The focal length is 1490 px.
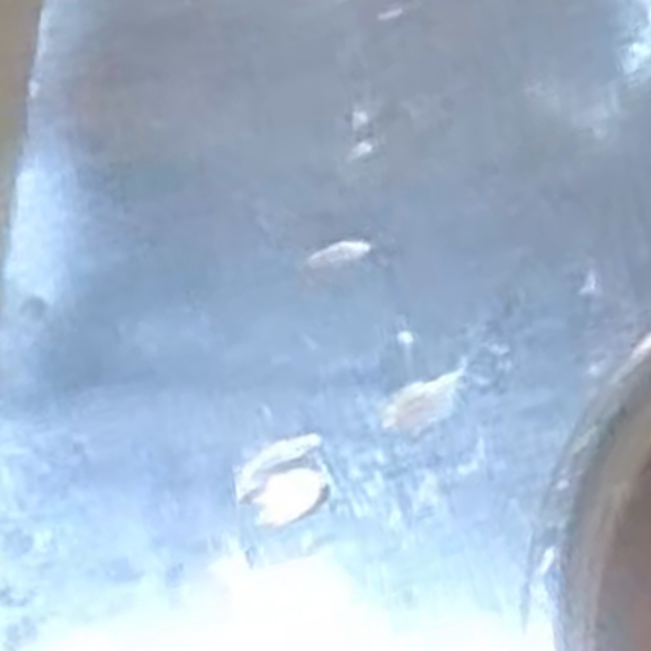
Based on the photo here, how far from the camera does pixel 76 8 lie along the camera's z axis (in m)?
0.642

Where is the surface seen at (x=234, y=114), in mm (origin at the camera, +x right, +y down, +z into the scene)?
(-38, -89, 621)

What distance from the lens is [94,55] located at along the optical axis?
629 mm

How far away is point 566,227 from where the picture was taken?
610 mm

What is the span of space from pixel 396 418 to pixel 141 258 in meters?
0.122

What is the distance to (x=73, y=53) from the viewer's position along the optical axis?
62.9 centimetres

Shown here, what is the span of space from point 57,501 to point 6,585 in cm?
3.4

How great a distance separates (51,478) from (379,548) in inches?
4.73

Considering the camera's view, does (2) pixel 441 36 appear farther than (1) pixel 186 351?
Yes

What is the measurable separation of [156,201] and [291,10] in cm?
10.8

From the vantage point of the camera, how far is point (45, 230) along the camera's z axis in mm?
594

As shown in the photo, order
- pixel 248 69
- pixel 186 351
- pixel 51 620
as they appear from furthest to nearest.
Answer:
pixel 248 69
pixel 186 351
pixel 51 620

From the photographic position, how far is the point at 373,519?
0.540 m

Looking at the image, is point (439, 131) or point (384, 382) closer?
point (384, 382)

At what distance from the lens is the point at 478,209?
60.8 centimetres

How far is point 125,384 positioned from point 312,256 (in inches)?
3.50

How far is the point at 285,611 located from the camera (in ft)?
1.737

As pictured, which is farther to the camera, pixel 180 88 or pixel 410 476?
pixel 180 88

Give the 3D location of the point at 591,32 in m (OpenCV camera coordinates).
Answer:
(0.119, -0.131, 0.652)

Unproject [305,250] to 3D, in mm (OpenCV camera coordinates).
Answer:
(-8, -30, 588)

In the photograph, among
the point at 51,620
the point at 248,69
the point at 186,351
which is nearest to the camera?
the point at 51,620

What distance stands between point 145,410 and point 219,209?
0.094 metres

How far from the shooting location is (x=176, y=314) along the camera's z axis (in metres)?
0.579
